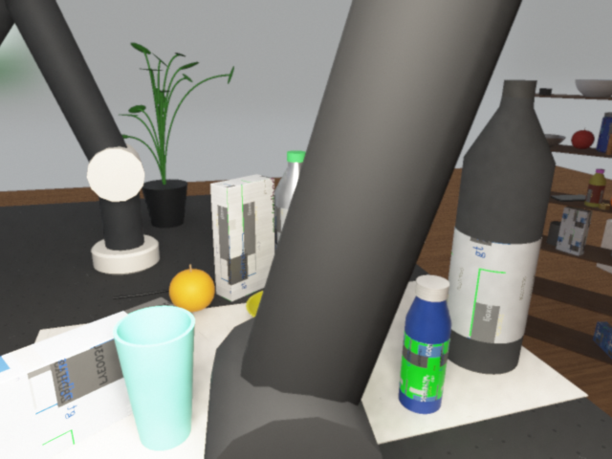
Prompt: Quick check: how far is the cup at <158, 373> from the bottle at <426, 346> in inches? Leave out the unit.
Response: 9.4

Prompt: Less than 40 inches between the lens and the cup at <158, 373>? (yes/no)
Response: yes

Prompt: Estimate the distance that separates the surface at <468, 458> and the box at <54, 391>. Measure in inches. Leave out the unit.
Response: 14.2

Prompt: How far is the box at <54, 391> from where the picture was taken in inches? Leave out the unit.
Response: 15.4

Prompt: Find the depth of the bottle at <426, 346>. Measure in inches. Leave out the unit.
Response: 17.3

